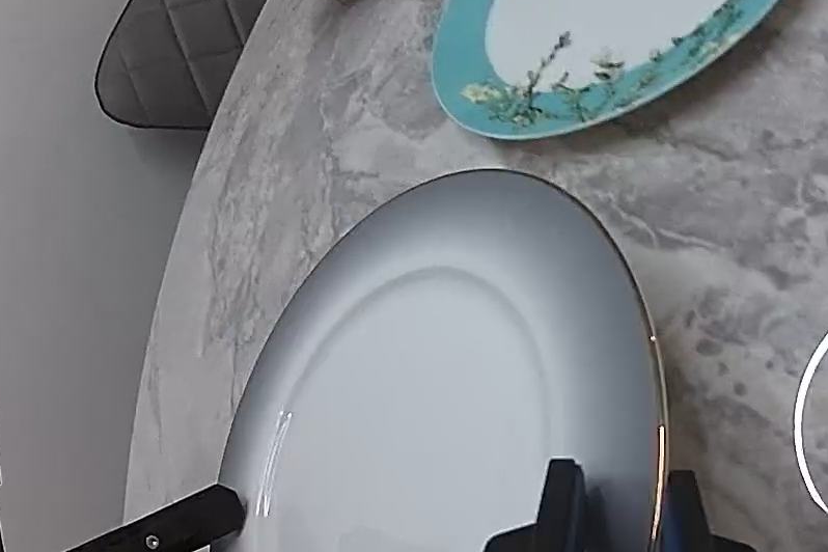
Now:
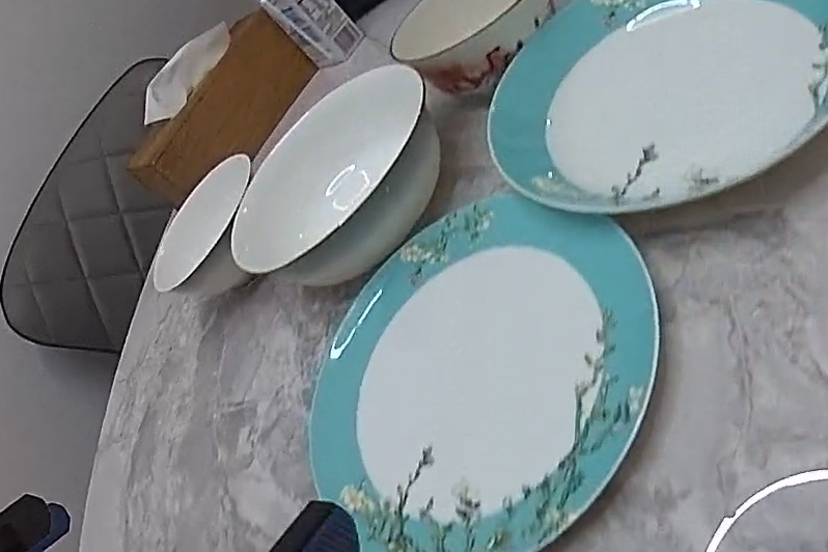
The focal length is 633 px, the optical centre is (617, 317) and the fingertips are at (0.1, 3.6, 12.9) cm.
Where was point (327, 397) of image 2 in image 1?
[453, 20]
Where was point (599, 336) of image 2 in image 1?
out of view
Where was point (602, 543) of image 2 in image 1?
[761, 83]
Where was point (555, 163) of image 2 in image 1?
out of view
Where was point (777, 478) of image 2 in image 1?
out of view
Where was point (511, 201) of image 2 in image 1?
out of view
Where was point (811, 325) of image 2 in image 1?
out of view
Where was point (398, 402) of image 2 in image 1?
[534, 6]
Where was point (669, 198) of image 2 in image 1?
out of view
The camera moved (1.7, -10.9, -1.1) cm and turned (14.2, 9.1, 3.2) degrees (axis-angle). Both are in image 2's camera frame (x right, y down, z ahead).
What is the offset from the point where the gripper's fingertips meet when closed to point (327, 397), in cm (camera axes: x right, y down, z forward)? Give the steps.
Match in image 1: (453, 20)
Lens distortion: too large to triangulate
Depth by eye ≈ 29.7 cm
Right of the camera ≈ -14.8 cm
Down from the camera ≈ 4.1 cm
From the fingertips = (right, down, depth) - fingertips = (-14.8, 4.1, 29.7) - (0.1, 3.6, 12.9) = (-14.9, 0.5, 16.8) cm
Is that point where the fingertips would close? no
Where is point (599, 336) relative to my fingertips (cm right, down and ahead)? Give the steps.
Match in image 1: out of view, so can't triangulate
Depth by eye ≈ 25.7 cm
Right of the camera = (x - centre x) · depth / focal length = (599 - 617) · 25.7 / 633 = -0.7 cm
Down from the camera = (y - centre y) · depth / focal length = (336 - 317) · 25.7 / 633 = 0.8 cm
From the fingertips = (right, down, depth) - fingertips = (-0.7, 0.8, 25.7) - (0.1, 3.6, 12.9) = (-0.8, -2.8, 12.8) cm
Is that point where the fingertips would close? no
